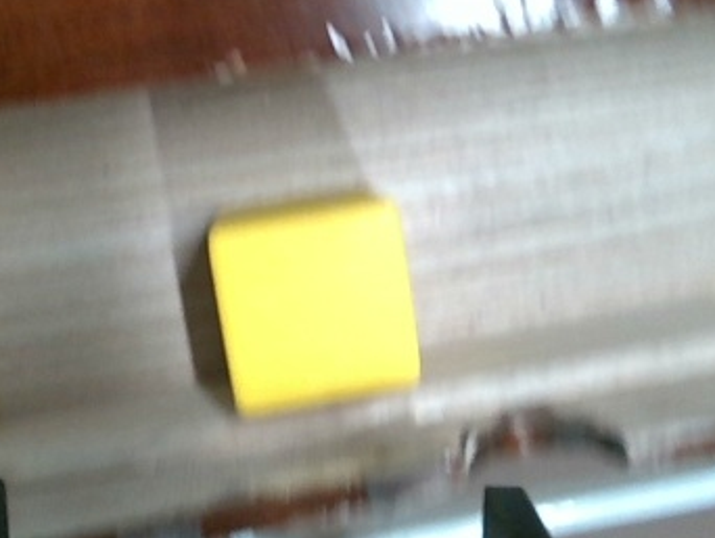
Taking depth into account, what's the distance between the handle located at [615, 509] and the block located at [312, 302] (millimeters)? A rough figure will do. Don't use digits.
one hundred twenty-one millimetres
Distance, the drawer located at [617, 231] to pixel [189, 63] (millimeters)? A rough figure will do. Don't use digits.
one hundred sixty-six millimetres
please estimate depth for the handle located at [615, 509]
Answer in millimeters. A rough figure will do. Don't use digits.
two hundred fifty-nine millimetres
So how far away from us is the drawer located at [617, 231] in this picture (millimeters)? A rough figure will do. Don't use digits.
two hundred seventy-two millimetres
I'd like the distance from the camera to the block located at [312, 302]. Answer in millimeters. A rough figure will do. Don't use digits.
two hundred thirteen millimetres
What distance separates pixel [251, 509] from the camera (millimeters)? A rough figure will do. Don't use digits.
two hundred one millimetres
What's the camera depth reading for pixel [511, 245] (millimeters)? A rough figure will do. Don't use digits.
two hundred sixty-eight millimetres
